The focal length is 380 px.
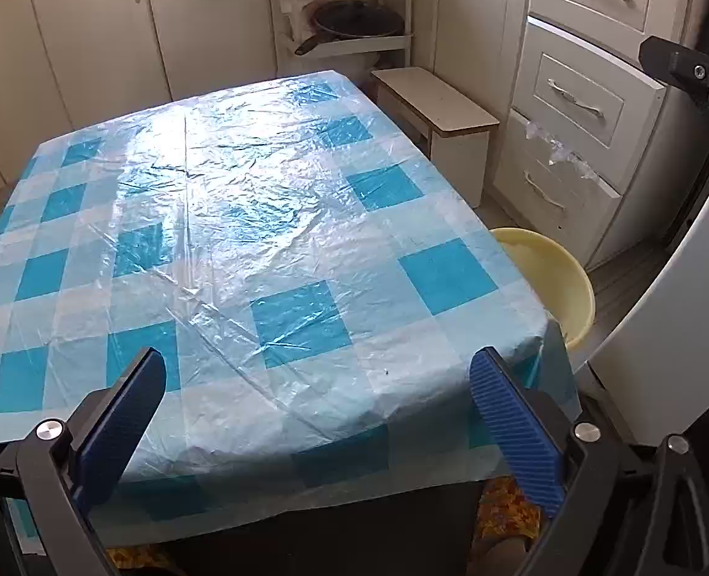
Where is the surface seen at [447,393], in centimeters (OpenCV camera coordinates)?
(5.6, 6.3, 21.5)

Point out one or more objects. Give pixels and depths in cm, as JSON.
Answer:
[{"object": "table", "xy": [220, 226], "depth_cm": 30.7}]

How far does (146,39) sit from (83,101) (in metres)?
0.298

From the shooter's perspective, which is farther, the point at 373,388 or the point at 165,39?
the point at 165,39

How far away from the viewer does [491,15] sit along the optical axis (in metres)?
0.649

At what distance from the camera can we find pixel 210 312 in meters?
0.251

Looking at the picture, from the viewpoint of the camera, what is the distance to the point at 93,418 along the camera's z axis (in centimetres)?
7.1

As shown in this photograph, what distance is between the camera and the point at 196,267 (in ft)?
0.910

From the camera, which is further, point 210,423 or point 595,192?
point 595,192

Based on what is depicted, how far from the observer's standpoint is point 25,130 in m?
0.834

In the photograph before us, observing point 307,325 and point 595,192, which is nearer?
point 307,325

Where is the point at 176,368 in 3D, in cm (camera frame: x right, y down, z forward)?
(-11.3, 5.4, 22.2)

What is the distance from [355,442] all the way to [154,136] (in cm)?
42.7

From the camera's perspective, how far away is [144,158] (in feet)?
1.231

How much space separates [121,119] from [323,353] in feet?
1.564

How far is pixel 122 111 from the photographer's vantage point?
0.973 m

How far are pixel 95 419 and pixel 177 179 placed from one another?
33.6 cm

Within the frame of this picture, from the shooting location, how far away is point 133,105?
0.976 metres
